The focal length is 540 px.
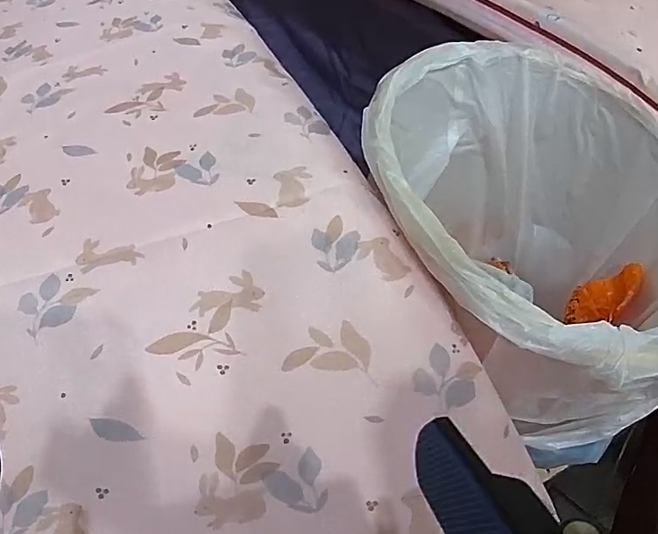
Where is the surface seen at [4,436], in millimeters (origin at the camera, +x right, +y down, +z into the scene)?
(-115, 63, 164)

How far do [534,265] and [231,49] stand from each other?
0.308m

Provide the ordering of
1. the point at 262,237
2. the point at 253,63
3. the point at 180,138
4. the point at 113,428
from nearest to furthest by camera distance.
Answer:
the point at 113,428, the point at 262,237, the point at 180,138, the point at 253,63

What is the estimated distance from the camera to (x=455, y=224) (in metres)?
0.467

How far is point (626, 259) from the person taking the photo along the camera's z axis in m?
0.378

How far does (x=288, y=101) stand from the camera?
0.294 meters

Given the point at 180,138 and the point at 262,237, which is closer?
the point at 262,237

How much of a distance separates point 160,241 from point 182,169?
4.6 cm

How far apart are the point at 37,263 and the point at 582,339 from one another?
0.759 feet

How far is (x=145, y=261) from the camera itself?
0.220 metres

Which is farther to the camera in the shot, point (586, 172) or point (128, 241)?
point (586, 172)

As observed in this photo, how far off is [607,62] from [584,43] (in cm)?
2.2

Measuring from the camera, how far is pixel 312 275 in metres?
0.226

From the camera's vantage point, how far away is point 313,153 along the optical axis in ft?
0.874

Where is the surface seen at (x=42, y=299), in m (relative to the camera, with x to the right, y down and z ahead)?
(-0.118, 0.014, 0.200)

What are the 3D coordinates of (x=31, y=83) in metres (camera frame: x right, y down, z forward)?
(-0.183, -0.119, 0.289)

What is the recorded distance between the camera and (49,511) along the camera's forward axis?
0.152m

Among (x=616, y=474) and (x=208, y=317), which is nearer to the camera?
(x=208, y=317)

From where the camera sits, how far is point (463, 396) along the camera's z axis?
201 mm

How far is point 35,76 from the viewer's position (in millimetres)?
293

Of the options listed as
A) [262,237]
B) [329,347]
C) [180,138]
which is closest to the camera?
[329,347]

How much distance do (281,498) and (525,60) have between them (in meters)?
0.330

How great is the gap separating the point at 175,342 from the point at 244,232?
6.1 centimetres
